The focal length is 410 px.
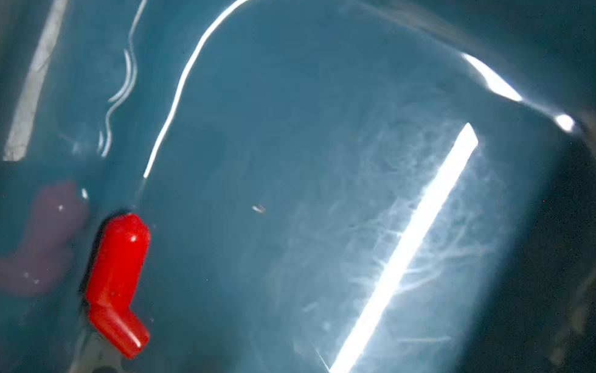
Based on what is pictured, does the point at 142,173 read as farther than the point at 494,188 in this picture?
No

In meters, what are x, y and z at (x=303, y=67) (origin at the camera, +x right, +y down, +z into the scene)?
(0.000, -0.028, 0.108)

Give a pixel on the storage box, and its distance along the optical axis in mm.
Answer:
[334,154], 115 mm

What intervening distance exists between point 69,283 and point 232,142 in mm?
59

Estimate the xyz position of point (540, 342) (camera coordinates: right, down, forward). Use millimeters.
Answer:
(71, 44, 136)

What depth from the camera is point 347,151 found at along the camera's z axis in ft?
0.38

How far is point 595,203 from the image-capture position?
5.20 inches

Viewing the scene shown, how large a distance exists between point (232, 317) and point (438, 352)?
64 millimetres

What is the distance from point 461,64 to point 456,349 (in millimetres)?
77

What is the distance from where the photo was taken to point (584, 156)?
0.424 ft

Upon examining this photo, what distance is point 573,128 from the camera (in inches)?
5.00

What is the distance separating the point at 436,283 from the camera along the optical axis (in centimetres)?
12.8

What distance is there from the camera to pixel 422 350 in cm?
13.0

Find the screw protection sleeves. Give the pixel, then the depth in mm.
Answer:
(118, 260), 100 mm

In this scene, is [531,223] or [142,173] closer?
[142,173]

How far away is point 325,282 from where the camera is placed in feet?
0.40

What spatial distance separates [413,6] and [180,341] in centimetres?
10.3

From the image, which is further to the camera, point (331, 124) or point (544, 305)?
point (544, 305)

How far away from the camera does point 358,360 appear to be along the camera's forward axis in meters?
0.13
